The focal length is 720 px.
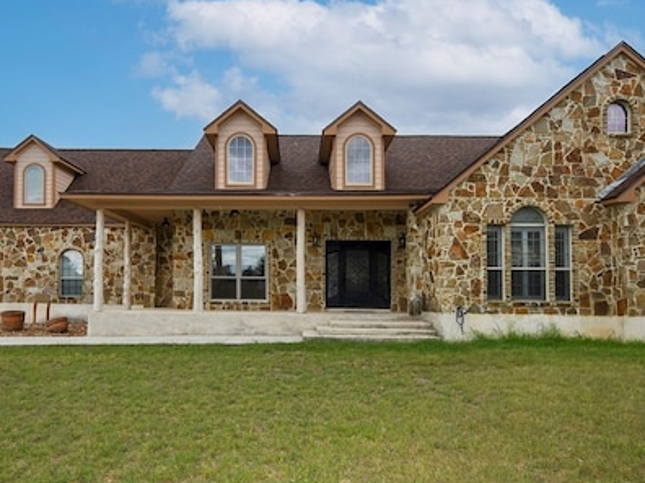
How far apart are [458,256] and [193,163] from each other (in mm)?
9353

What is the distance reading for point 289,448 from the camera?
330 inches

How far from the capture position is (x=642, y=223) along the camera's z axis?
14963mm

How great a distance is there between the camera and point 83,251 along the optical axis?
2330 cm

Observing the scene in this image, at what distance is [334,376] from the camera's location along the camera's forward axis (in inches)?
473

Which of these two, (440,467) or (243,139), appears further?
(243,139)

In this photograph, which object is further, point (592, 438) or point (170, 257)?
point (170, 257)

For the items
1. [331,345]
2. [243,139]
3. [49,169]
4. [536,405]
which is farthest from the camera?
[49,169]

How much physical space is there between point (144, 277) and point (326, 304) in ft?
20.3

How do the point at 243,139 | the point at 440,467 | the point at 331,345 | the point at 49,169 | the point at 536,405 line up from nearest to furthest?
the point at 440,467 → the point at 536,405 → the point at 331,345 → the point at 243,139 → the point at 49,169

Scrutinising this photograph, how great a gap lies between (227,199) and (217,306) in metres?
3.62

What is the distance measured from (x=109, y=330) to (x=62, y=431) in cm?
890

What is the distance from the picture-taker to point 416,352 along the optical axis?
14.3m

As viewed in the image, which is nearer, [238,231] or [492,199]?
[492,199]

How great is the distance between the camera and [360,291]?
2031 centimetres

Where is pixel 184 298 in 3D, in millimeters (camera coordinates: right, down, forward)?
(-3822, 1577, 20394)

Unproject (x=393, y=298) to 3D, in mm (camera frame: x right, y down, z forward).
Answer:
(1973, 1575, 19940)

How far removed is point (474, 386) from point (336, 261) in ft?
31.3

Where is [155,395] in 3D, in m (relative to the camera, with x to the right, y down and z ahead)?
(-2.47, 2.30, 10.98)

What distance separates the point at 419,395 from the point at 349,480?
3471 mm

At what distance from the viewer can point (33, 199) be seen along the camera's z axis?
78.2ft

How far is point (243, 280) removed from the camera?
20133 millimetres

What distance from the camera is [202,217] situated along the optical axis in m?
20.1
